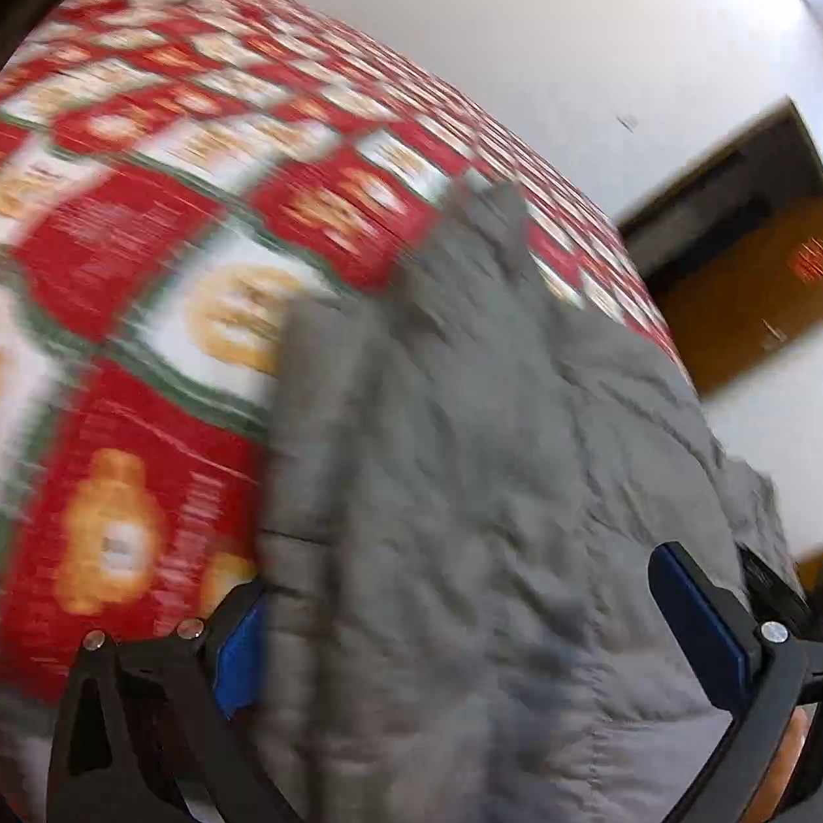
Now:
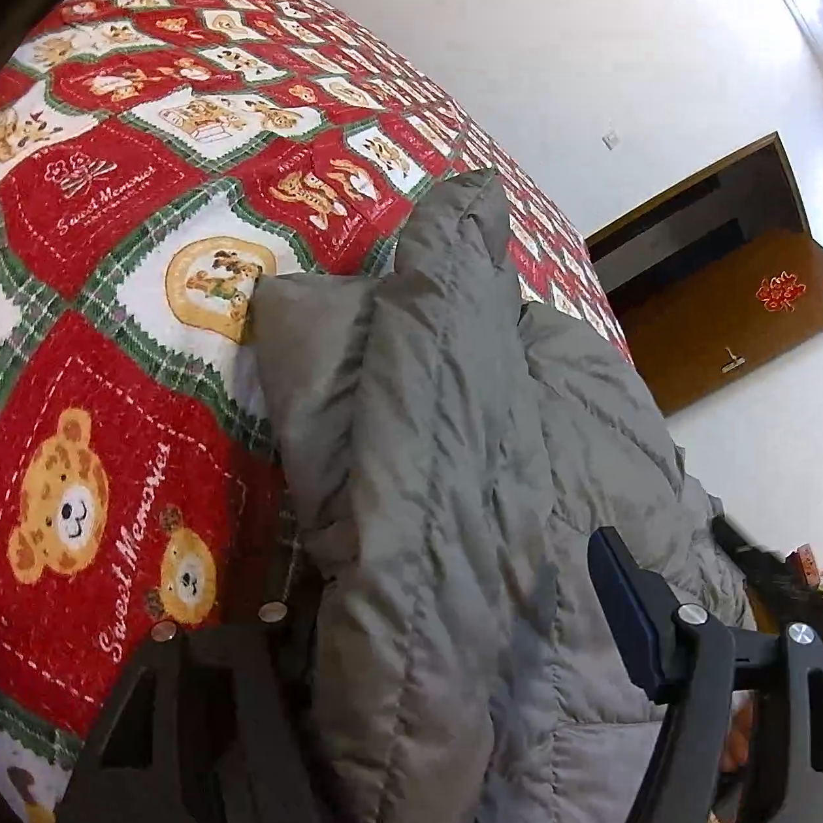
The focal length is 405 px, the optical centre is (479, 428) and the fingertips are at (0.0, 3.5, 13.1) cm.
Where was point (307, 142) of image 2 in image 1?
[319, 158]
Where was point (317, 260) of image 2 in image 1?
[339, 277]
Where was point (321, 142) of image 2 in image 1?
[333, 156]
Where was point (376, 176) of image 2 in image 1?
[393, 183]
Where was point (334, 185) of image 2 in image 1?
[350, 198]
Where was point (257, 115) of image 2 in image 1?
[265, 138]
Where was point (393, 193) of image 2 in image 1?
[412, 198]
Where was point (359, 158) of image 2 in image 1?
[374, 167]
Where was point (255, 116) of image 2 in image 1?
[263, 139]
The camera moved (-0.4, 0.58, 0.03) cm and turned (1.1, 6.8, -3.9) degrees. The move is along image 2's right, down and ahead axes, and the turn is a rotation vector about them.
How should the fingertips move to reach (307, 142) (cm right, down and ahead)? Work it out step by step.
In image 1: (319, 158)
Lens distortion: too large to triangulate
Estimated depth ≈ 18.1 cm
Right of the camera ≈ -10.3 cm
Down from the camera ≈ -17.2 cm
Offset = (right, down, depth) - fingertips = (-10.3, -17.2, 18.1) - (0.0, 3.5, 13.1) = (-10.3, -20.7, 5.0) cm
If I closed now, would that point be between the fingertips? no
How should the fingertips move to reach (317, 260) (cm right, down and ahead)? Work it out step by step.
In image 1: (339, 277)
Lens distortion: too large to triangulate
Estimated depth ≈ 14.9 cm
Right of the camera ≈ -6.8 cm
Down from the camera ≈ -7.0 cm
Offset = (right, down, depth) - fingertips = (-6.8, -7.0, 14.9) - (0.0, 3.5, 13.1) = (-6.8, -10.5, 1.8) cm
If I closed now, would that point be between the fingertips? no
